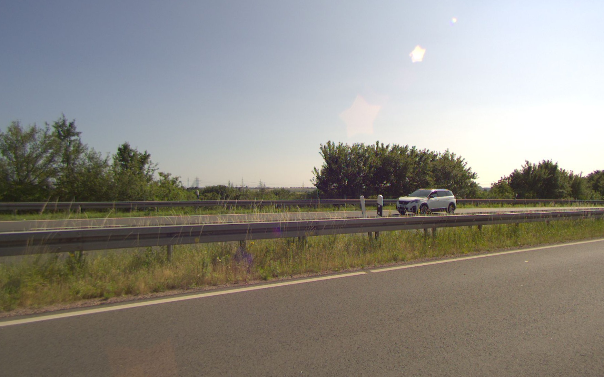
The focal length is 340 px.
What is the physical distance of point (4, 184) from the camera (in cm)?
1824

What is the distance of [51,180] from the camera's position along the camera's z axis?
21.8 metres

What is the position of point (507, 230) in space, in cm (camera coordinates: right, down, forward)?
(633, 124, 1024)

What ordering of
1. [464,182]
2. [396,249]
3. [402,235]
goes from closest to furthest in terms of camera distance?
[396,249]
[402,235]
[464,182]

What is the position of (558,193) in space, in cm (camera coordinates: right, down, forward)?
(3587, 63, 4619)

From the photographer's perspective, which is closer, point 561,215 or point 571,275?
point 571,275

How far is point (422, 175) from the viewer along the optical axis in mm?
33521

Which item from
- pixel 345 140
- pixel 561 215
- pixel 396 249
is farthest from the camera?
pixel 345 140

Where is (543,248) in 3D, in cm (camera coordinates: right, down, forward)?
(596, 142, 820)

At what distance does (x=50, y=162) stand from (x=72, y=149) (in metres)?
1.81

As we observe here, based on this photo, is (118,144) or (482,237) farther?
(118,144)

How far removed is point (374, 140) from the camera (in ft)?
105

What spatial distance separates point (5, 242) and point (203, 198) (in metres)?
15.2

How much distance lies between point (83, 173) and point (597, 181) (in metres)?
80.4

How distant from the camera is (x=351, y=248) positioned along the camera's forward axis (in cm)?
733

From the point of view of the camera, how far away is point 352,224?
749cm

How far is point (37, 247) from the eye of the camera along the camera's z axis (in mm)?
4756

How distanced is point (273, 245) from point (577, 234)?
1059 centimetres

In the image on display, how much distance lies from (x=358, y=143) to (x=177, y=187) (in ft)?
50.1

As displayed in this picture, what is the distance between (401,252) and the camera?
7446 mm

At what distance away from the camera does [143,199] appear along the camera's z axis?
21140 mm

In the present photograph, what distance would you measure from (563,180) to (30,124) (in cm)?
6265

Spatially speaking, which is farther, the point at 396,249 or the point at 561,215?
the point at 561,215
